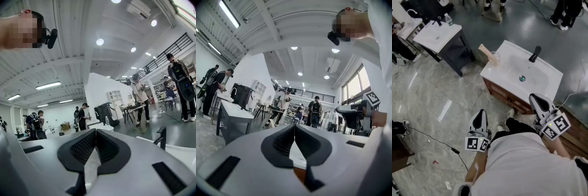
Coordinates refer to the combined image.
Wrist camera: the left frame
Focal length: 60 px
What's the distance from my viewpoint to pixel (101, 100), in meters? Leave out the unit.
3.558
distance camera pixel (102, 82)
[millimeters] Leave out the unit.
3938
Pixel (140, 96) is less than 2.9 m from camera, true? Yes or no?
Yes.
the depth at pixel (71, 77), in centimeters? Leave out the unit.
246.9
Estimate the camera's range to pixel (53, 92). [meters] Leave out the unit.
2.842
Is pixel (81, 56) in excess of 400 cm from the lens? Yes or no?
No.
